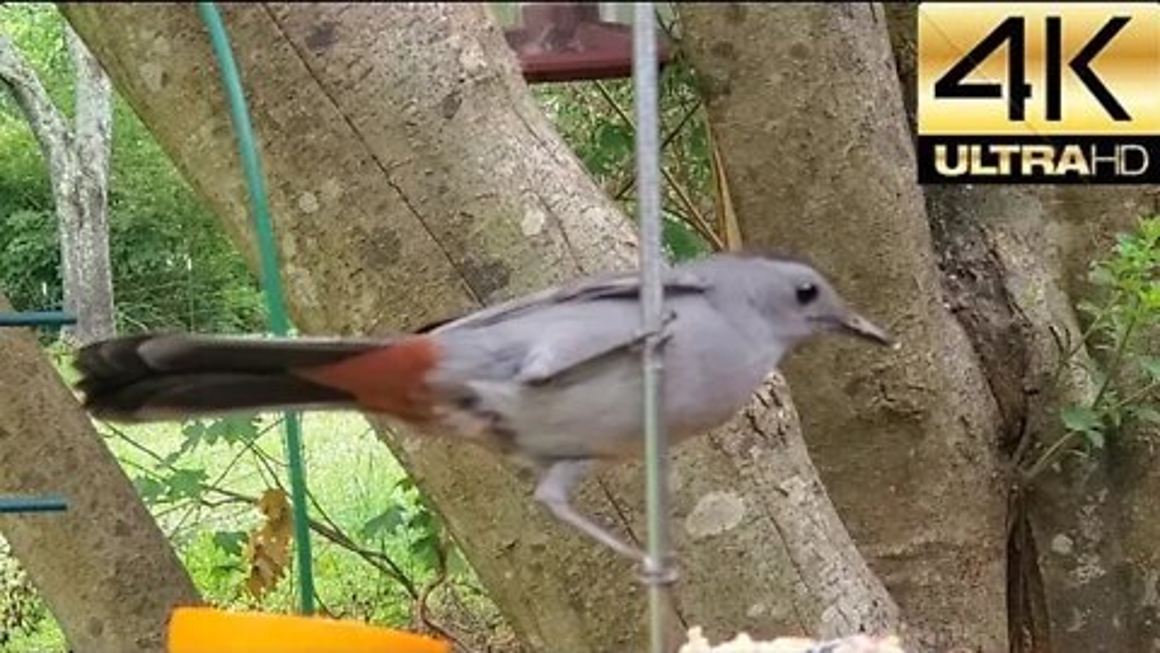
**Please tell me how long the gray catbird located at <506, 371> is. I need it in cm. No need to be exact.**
22 cm

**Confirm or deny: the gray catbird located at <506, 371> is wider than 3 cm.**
Yes

